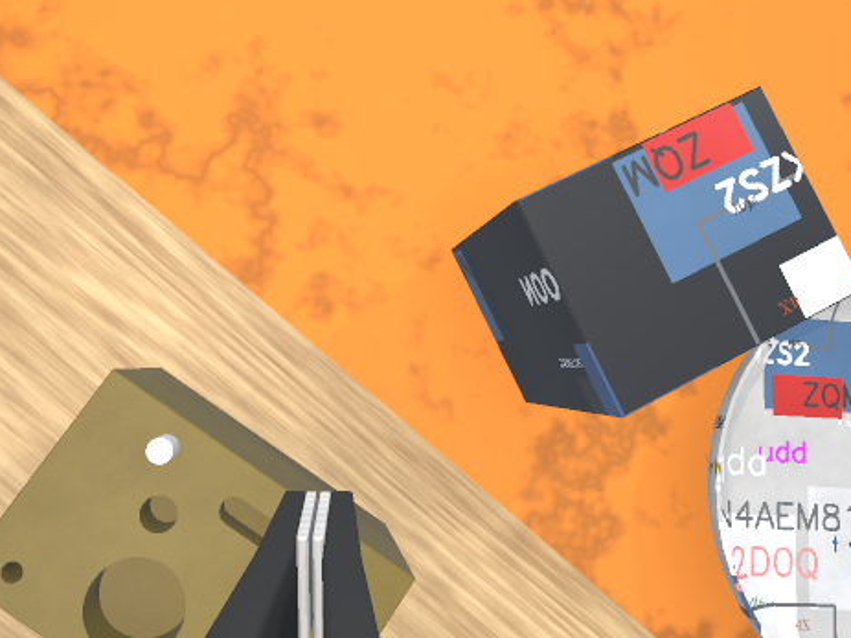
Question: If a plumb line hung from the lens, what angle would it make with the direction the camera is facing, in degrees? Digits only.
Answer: 12

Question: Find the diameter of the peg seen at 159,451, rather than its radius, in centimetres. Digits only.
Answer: 0.9

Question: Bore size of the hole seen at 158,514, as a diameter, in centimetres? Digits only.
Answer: 1.3

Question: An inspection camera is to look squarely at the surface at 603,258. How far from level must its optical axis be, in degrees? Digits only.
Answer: 90

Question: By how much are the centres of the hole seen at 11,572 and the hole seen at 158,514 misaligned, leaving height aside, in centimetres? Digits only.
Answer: 5.0

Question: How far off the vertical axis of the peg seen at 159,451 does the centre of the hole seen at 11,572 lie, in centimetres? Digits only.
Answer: 6.4

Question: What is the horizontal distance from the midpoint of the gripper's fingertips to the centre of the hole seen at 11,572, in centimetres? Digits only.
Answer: 10.5

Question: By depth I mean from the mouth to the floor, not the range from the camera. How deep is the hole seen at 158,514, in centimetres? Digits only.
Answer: 1.6

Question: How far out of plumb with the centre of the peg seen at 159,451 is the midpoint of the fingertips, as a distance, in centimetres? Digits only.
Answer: 4.9

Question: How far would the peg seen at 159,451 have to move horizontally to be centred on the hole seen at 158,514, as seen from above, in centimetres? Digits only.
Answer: 2.3

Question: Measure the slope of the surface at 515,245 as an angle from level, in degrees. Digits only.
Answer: 90

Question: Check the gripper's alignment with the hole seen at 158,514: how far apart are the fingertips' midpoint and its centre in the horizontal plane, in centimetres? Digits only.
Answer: 5.5

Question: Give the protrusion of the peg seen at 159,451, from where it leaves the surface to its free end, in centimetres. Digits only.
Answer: 1.1

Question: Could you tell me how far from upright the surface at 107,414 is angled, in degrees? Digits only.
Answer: 90

